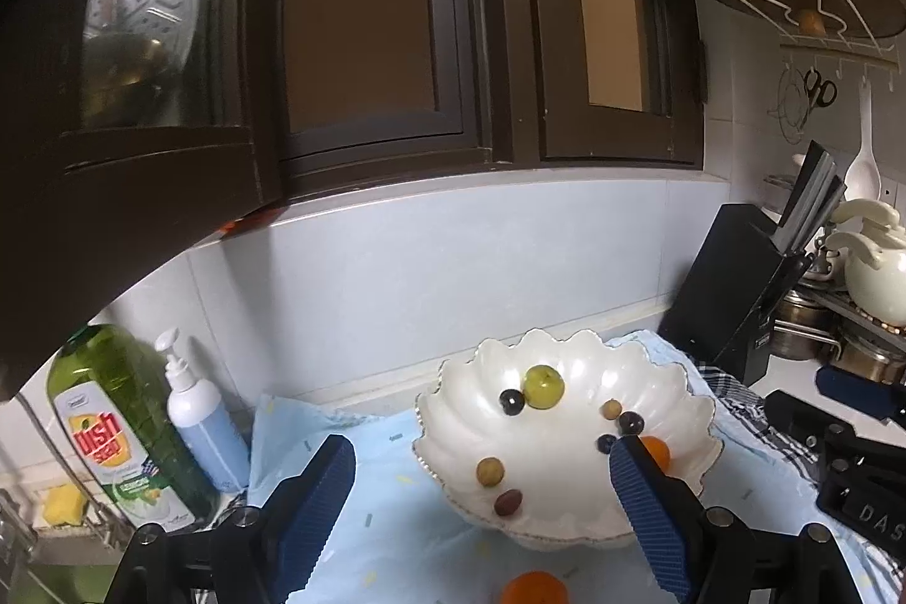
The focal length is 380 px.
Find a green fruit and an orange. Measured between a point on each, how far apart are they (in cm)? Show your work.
Green fruit: at (543, 387), depth ~ 40.4 cm
Orange: at (533, 601), depth ~ 21.1 cm
Gap across the image ~ 12.7 cm
Depth gap = 40.4 - 21.1 = 19.3 cm
Distance = sqrt(gap across the image**2 + depth gap**2) = sqrt(12.7**2 + 19.3**2) = 23.1 cm
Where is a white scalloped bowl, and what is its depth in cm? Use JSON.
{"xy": [547, 452], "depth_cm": 37.0}
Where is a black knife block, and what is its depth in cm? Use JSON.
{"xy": [737, 280], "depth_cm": 39.0}
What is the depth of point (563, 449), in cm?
37.2
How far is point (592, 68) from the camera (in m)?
0.425
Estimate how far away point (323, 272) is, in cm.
34.4
